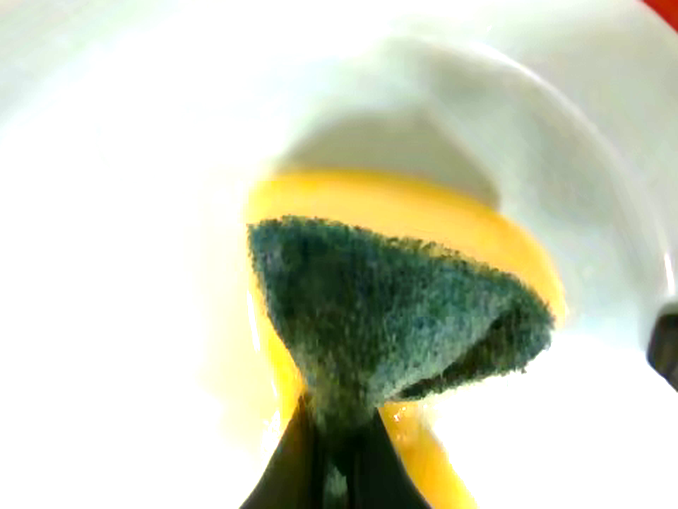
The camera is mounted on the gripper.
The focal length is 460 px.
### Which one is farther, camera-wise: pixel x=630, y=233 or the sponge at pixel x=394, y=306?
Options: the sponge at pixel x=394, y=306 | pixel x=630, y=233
pixel x=630, y=233

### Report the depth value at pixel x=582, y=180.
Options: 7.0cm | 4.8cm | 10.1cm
10.1cm

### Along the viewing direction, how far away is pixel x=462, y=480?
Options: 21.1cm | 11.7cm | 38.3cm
11.7cm

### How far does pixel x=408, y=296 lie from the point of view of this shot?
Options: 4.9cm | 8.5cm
8.5cm

